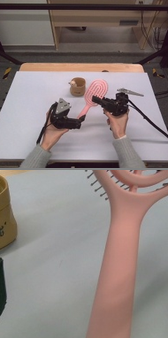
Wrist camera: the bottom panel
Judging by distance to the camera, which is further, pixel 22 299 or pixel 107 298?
pixel 22 299

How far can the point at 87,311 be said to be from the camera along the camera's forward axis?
205 millimetres

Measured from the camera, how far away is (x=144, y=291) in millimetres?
232

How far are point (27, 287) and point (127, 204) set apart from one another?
0.493 feet

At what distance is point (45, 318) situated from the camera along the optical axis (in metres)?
0.195

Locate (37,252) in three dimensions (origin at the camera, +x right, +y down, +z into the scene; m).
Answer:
(-0.062, -0.002, 0.254)

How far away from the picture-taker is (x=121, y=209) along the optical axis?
118 mm

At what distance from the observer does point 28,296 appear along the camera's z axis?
0.687 feet

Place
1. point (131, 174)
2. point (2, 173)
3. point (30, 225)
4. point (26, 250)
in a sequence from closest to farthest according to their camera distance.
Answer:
point (131, 174), point (26, 250), point (30, 225), point (2, 173)

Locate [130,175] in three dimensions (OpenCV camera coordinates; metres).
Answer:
(0.027, -0.046, 0.114)

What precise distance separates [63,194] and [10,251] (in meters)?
0.163

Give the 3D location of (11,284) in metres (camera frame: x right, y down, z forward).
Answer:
(-0.083, 0.035, 0.216)

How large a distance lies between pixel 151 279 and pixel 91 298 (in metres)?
0.083

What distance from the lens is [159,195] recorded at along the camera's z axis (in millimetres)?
119

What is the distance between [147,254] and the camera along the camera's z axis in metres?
0.274

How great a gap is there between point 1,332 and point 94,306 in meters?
0.111

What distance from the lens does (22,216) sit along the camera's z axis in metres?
0.302

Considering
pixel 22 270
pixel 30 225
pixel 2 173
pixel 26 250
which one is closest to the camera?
pixel 22 270

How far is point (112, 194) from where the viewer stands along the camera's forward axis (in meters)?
0.115

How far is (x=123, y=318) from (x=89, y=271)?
0.126 m

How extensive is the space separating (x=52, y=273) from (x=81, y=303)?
2.09 inches

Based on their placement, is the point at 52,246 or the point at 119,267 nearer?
the point at 119,267
